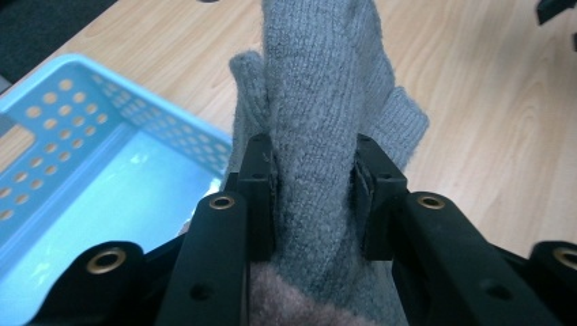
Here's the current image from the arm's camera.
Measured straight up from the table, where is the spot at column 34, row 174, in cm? ~3.1 cm
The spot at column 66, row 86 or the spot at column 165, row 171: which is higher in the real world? the spot at column 66, row 86
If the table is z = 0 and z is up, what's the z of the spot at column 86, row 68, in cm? ~7.9 cm
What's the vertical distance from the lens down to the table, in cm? ~25.6 cm
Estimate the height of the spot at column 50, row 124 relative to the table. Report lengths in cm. ~5.3 cm
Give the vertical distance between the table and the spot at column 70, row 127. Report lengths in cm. ~4.0 cm
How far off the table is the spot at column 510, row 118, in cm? ~0.0 cm
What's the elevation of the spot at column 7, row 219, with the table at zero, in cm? ~1.7 cm
